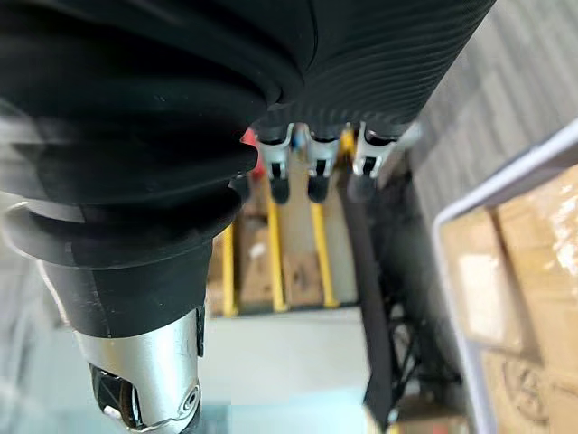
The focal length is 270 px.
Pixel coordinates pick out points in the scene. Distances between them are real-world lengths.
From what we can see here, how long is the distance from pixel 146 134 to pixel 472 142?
1234 millimetres

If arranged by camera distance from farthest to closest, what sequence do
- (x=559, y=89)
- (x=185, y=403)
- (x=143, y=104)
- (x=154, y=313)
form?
(x=559, y=89) → (x=185, y=403) → (x=154, y=313) → (x=143, y=104)

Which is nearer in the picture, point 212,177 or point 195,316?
point 212,177

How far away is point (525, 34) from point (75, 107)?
1.13m

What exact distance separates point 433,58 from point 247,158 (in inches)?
2.18

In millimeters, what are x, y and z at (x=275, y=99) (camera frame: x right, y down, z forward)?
(-2, -33, 69)

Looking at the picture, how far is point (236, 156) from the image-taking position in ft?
0.21

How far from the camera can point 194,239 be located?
0.06 metres

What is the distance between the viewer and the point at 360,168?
16.1cm

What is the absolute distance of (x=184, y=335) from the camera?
0.277 ft

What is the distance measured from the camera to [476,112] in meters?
0.96

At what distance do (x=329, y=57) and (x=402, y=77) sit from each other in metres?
0.02

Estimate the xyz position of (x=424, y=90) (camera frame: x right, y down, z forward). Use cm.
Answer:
(4.4, -4.3, 8.4)

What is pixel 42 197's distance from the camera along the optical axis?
0.05m

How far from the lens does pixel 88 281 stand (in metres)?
0.06

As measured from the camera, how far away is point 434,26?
0.06m

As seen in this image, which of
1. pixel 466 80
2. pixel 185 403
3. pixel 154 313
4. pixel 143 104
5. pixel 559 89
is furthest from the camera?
pixel 466 80

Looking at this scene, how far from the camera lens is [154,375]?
0.277 ft

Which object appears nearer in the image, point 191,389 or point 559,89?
point 191,389

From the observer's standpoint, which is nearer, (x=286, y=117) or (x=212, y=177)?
(x=212, y=177)

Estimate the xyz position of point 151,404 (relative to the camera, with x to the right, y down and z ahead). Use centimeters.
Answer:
(-4.2, 5.6, 8.8)

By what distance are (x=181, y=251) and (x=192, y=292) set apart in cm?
1.9

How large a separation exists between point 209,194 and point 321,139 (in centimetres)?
8.7
